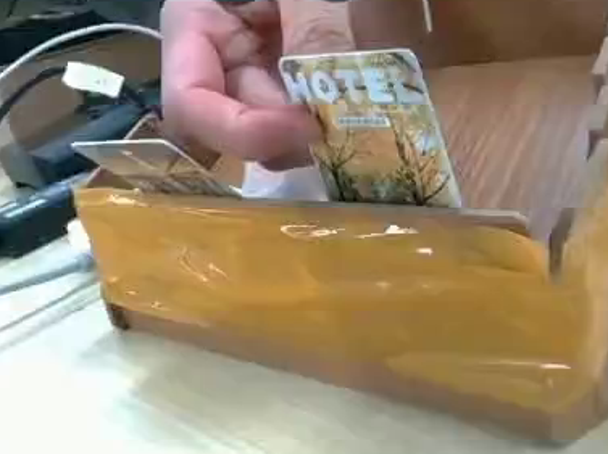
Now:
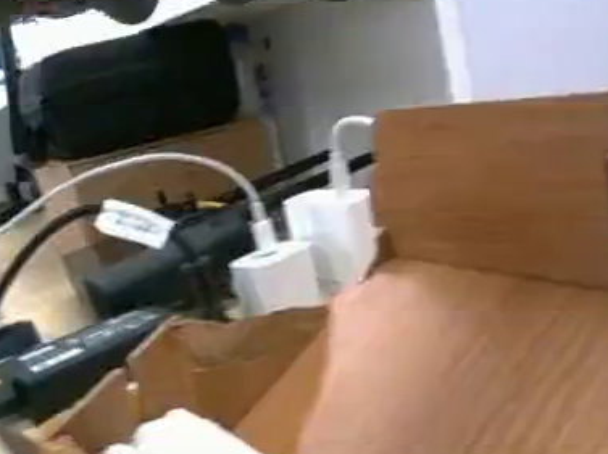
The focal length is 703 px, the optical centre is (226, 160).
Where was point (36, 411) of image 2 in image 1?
[13, 250]
